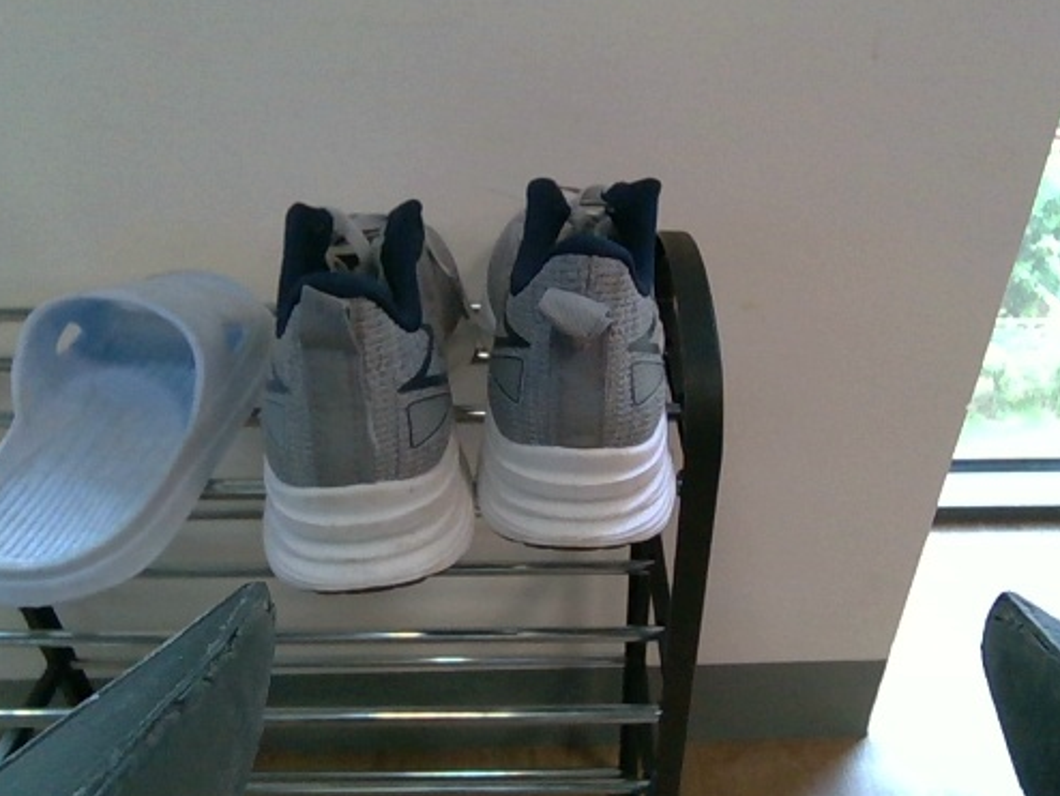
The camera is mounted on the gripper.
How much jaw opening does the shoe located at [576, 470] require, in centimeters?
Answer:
I'd say 7 centimeters.
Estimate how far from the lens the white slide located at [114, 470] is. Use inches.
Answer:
14 inches, roughly.
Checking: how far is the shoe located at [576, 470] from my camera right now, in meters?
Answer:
0.31 meters, roughly.
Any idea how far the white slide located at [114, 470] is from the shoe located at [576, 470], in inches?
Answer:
Roughly 8 inches in a straight line.
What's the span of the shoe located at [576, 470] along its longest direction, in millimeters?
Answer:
Estimated 129 millimeters.
